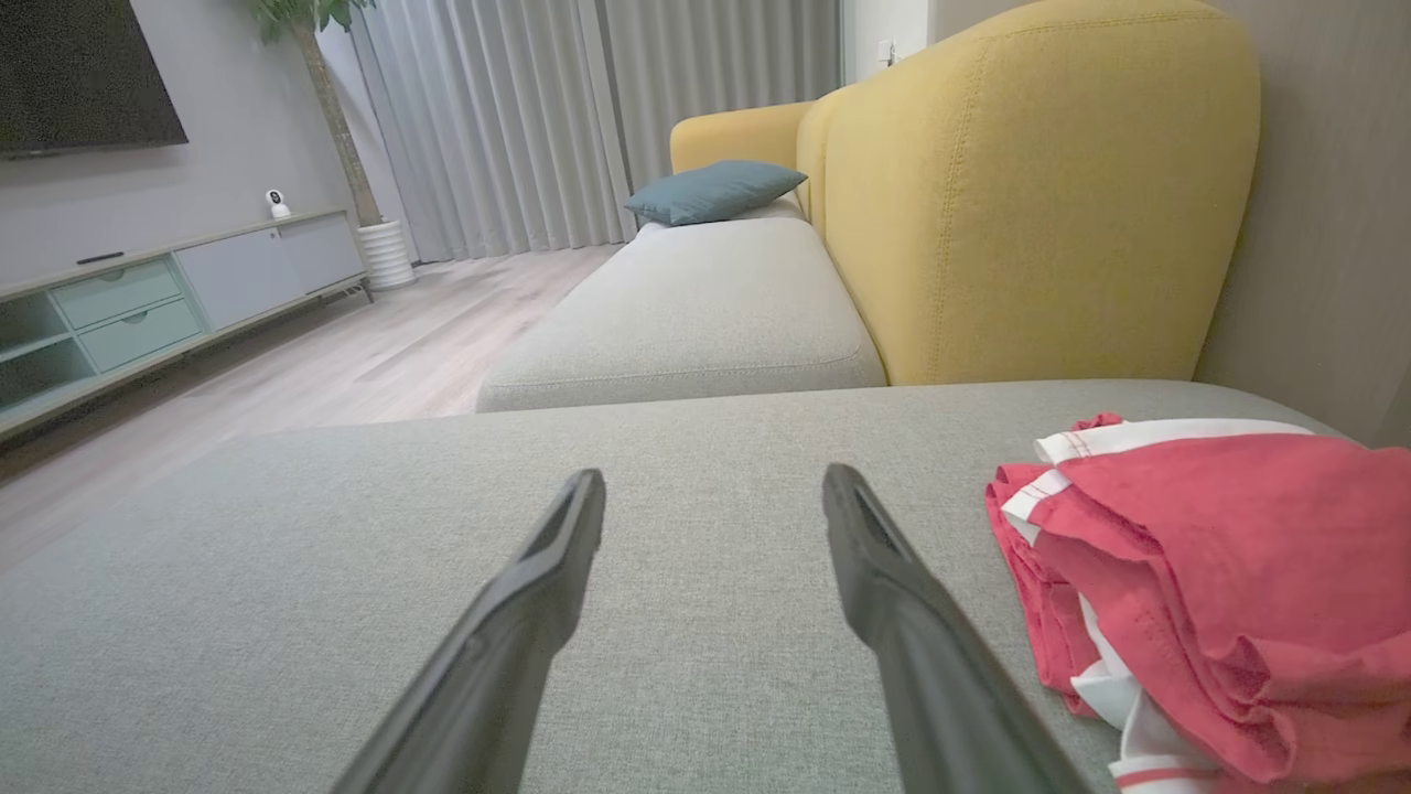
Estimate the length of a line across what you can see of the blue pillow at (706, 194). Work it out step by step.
Physical size ≈ 53.1 cm
Edge pixels: (638, 214), (794, 170)
Apparent size = √((794 − 638)² + (214 − 170)²) = 162 px
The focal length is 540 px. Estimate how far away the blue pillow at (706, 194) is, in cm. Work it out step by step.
Depth = focal length × physical size / apparent size = 540 × 53.1 / 162 = 177.0 cm
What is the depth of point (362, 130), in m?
3.418
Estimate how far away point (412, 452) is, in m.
0.478
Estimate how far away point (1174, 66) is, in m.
0.444
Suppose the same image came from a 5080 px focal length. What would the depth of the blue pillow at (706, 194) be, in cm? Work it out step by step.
Depth = focal length × physical size / apparent size = 5080 × 53.1 / 162 = 1665.1 cm
